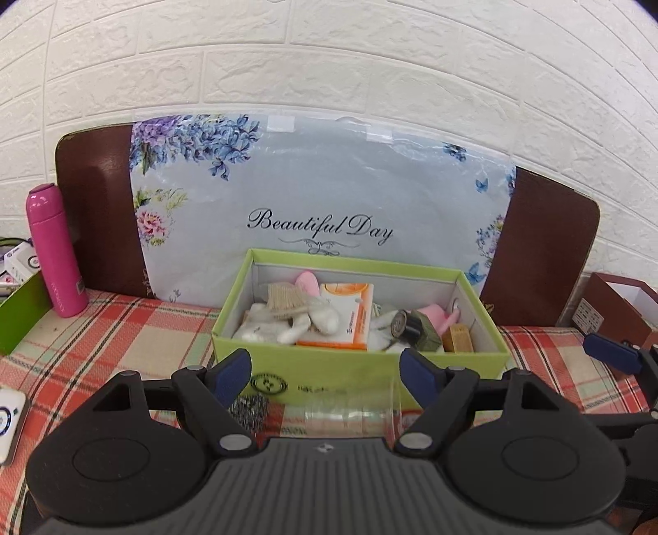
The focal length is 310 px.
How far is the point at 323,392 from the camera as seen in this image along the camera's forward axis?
0.895ft

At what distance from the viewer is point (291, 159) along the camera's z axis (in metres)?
0.315

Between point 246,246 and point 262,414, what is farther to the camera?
point 246,246

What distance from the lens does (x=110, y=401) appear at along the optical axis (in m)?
0.072

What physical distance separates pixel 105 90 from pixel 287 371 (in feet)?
1.389

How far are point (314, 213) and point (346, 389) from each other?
0.644 ft

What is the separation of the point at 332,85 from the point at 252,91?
3.59 inches

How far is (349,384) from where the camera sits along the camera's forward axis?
0.265 m

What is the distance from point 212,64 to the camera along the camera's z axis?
0.273 m

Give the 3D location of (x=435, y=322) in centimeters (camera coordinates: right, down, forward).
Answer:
(13.8, 5.4, 36.4)

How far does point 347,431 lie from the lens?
0.876 ft

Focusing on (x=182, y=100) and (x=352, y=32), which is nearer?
(x=352, y=32)

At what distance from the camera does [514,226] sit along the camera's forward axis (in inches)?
14.00

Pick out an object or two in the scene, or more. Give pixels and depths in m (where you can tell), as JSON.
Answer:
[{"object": "black-capped bottle", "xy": [405, 323], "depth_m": 0.312}, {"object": "orange carton", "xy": [343, 317], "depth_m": 0.307}, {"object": "metal scouring ball", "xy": [249, 410], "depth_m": 0.243}, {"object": "clear plastic cup", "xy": [353, 416]}, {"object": "green box", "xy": [353, 371], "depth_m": 0.254}, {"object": "table", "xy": [123, 329], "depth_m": 0.337}]

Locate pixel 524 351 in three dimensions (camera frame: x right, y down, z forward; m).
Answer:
(0.295, 0.107, 0.374)

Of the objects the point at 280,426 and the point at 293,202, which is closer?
the point at 280,426

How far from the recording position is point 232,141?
302 mm

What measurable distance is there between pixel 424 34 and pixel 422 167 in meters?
0.168
